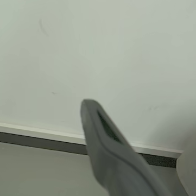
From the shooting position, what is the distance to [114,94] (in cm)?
75.1

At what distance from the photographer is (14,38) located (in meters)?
0.595

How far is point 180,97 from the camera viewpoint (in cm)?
80.5

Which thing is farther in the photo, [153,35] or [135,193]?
[153,35]

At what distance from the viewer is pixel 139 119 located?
0.823 meters

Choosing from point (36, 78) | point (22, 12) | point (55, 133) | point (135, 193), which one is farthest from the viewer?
point (55, 133)

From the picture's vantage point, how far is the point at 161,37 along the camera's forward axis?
2.251 feet

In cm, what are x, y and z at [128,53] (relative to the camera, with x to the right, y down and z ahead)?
(7.1, -11.1, 68.9)

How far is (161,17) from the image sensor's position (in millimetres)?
657

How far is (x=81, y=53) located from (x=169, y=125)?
363 mm

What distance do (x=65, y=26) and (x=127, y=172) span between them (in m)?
0.570

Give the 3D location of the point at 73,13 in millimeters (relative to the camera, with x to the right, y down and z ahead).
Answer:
(-53, -191, 598)

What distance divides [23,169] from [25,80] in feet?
0.824

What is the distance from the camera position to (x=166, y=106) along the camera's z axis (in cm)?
81.4

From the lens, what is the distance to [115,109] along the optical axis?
782 mm

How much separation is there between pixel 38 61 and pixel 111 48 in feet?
0.584

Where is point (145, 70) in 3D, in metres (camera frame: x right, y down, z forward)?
(0.115, -0.070, 0.730)

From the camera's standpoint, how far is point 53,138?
2.557 ft

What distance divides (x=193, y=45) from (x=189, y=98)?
6.29 inches

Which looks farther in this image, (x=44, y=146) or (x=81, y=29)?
(x=44, y=146)

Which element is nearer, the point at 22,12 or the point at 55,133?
the point at 22,12

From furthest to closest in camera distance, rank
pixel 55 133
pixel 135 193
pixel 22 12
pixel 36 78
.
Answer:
pixel 55 133 > pixel 36 78 > pixel 22 12 > pixel 135 193

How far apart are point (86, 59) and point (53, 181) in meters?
0.338
